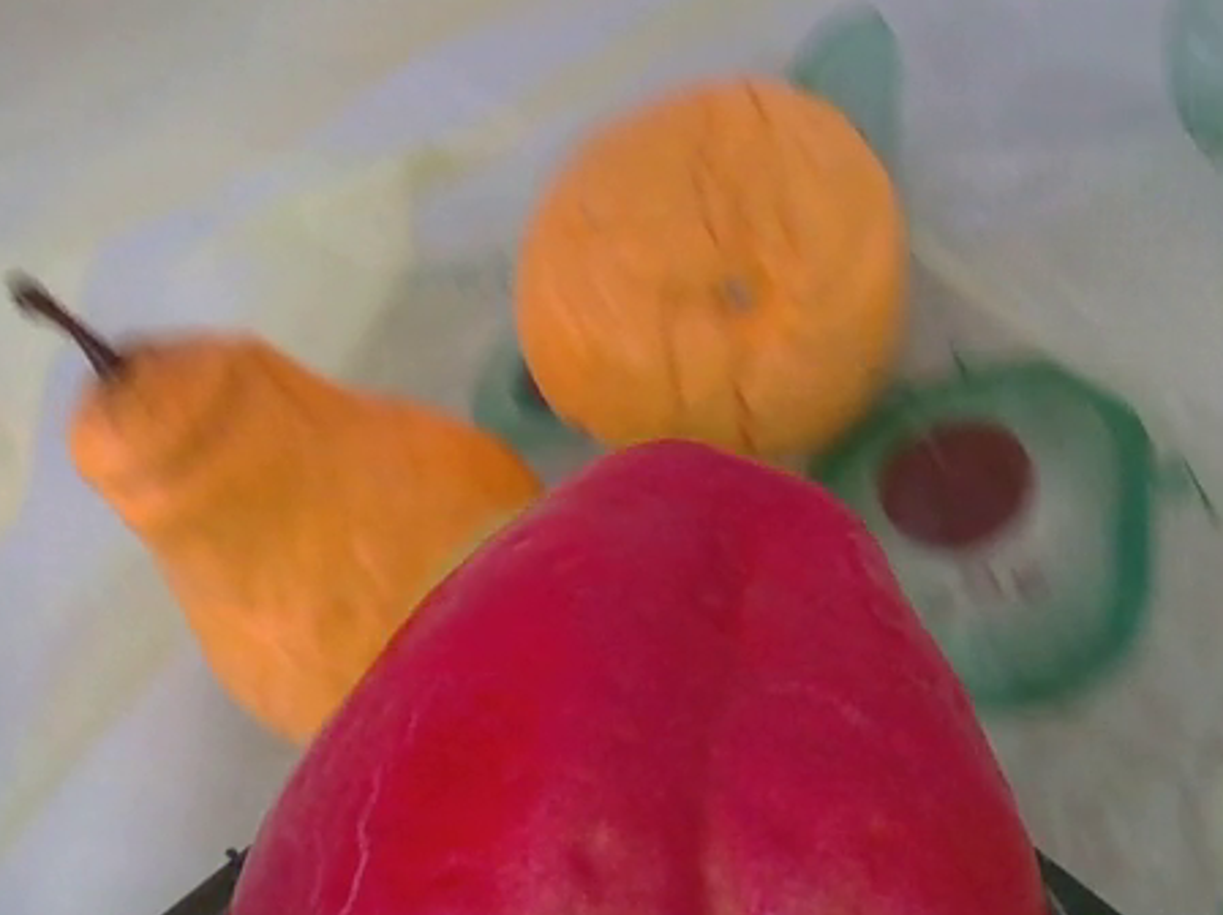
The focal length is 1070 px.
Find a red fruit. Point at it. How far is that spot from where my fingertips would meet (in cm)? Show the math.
Where the fingertips would meet: at (637, 889), depth ≈ 9.5 cm
Red fruit: at (649, 859), depth ≈ 6.2 cm
Forward = object depth - fingertip depth = 6.2 - 9.5 = -3.3 cm
Right of the fingertips ≈ 0.0 cm
Down from the fingertips ≈ -1.4 cm
Distance = √(forward² + right² + down²) = √((-3.3)² + 0.0² + (-1.4)²) = 3.6 cm
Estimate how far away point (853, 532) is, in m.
0.087
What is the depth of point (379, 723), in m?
0.070
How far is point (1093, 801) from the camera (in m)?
0.154
